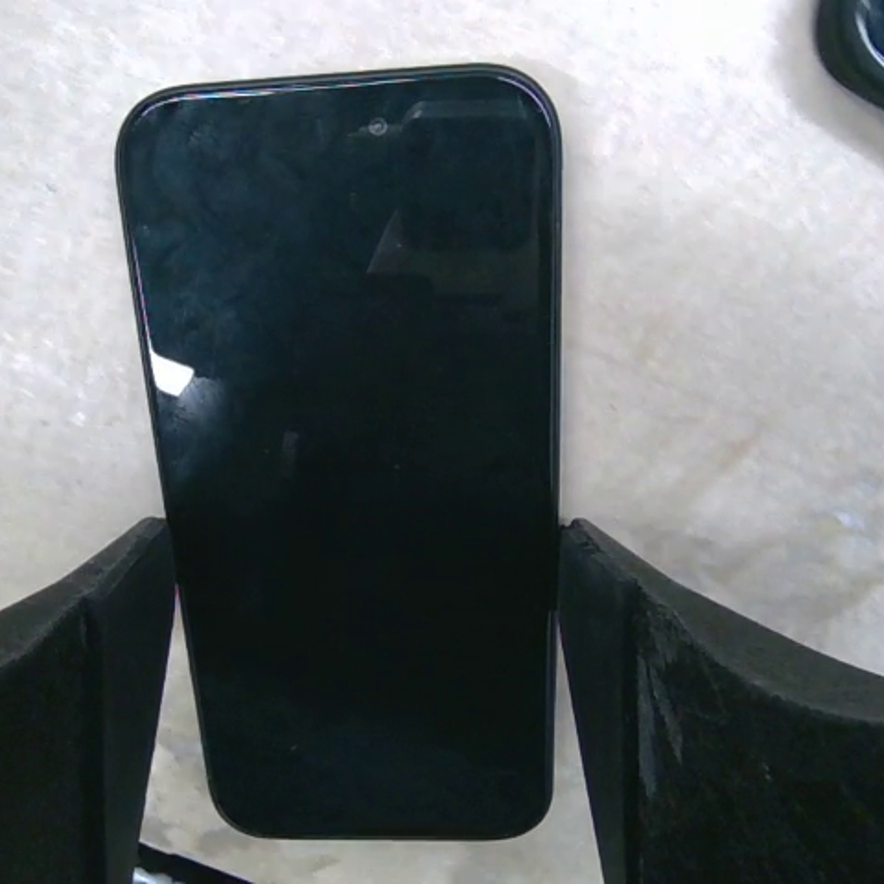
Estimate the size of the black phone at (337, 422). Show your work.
Physical span ≈ 14.5 cm
Opposite edges: (337, 76), (337, 837)
Apparent span = 837 − 76 = 761 px
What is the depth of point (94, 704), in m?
0.101
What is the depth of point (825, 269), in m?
0.135
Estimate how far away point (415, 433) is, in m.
0.140
